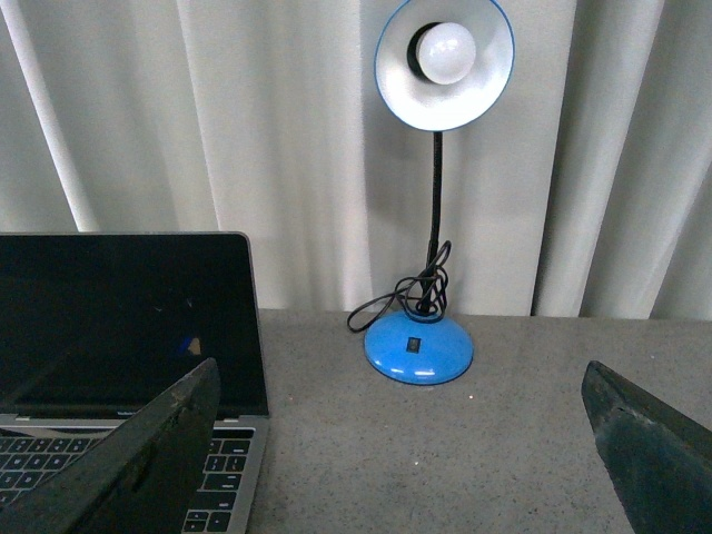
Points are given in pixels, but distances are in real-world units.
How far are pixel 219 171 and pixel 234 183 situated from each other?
0.02 metres

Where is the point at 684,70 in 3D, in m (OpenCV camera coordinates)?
(0.353, -0.217, 0.472)

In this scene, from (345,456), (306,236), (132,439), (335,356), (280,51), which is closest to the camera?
(132,439)

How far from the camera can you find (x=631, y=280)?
60.1 centimetres

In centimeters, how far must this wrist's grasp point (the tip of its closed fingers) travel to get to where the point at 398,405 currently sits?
41.1

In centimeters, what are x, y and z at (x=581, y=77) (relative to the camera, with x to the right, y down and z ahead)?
(24.9, -21.7, 48.7)

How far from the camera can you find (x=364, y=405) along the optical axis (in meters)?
0.49

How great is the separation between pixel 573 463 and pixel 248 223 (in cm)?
46.1

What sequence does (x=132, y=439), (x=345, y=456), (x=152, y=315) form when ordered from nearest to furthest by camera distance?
1. (x=132, y=439)
2. (x=152, y=315)
3. (x=345, y=456)

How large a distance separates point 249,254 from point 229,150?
0.22 meters

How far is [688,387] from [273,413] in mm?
478

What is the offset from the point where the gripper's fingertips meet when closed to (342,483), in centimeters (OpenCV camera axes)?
(-2.1, 17.3, 30.7)

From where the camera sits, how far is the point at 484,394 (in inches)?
19.79

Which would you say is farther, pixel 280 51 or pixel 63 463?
pixel 280 51

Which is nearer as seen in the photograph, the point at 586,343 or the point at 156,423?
the point at 156,423

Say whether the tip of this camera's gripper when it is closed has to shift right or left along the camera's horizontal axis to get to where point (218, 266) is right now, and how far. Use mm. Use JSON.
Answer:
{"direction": "left", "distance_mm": 124}

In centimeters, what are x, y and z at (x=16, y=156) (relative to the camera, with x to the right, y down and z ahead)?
(-44.0, -15.0, 56.6)

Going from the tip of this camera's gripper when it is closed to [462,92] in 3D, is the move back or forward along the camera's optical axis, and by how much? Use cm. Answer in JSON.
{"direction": "forward", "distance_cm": 28.4}

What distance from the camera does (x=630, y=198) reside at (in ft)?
1.82

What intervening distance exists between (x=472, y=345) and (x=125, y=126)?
518 millimetres

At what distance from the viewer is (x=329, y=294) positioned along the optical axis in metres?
0.67

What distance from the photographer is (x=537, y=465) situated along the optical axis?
0.42m

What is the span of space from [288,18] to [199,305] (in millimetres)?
317

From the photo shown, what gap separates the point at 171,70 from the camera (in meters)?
0.52

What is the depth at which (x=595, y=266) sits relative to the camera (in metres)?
0.61

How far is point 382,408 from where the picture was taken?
48.5 centimetres

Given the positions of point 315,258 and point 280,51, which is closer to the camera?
point 280,51
